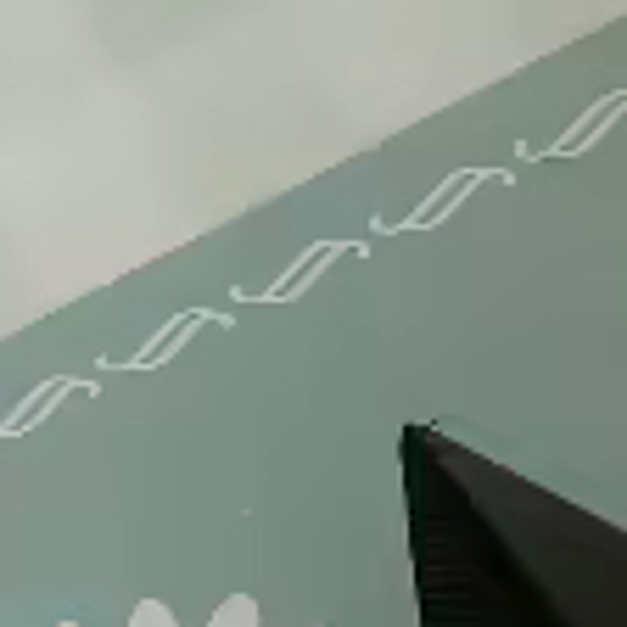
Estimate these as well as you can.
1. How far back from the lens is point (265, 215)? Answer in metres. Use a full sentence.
Along the camera's viewing axis, point (265, 215) is 0.303 metres out.
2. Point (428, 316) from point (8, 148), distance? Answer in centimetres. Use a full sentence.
A straight line from point (428, 316) to point (8, 148) would be 10.3 centimetres long.
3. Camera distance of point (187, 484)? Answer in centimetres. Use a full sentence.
In this image, the depth of point (187, 484) is roughly 32.0 centimetres.
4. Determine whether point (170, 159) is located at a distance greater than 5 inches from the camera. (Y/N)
Y.
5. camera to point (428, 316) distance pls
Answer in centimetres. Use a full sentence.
The distance from the camera to point (428, 316) is 31.3 centimetres.
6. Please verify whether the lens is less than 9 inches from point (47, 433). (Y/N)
N.
